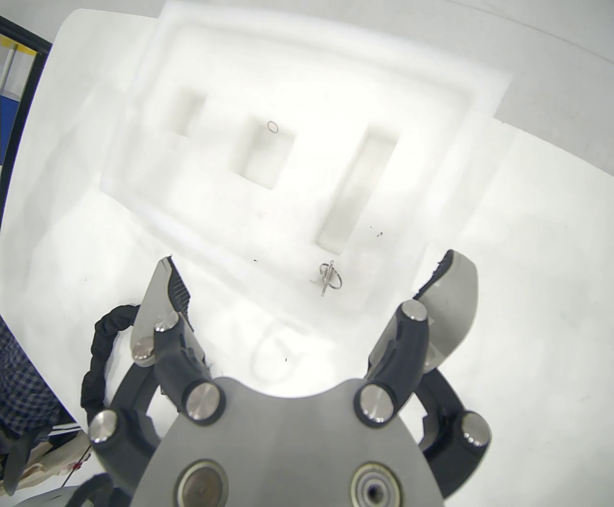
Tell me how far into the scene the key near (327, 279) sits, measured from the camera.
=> 168 millimeters
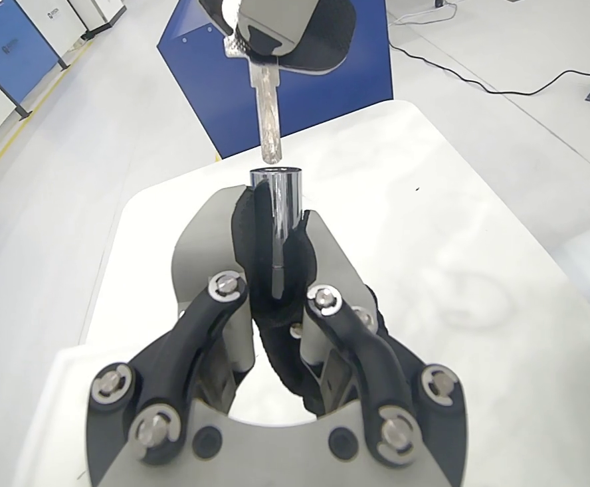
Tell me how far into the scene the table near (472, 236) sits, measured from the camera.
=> 382 millimeters
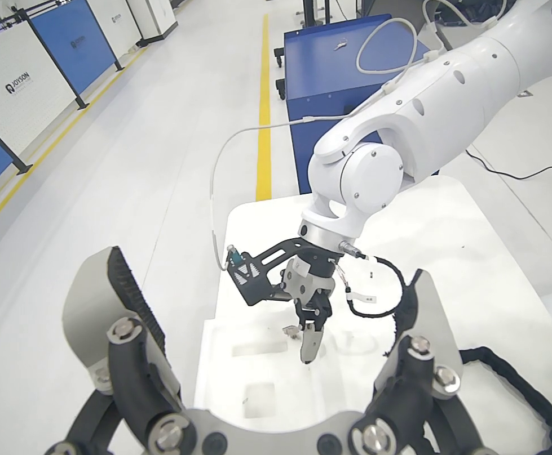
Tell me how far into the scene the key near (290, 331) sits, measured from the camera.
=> 449 millimeters
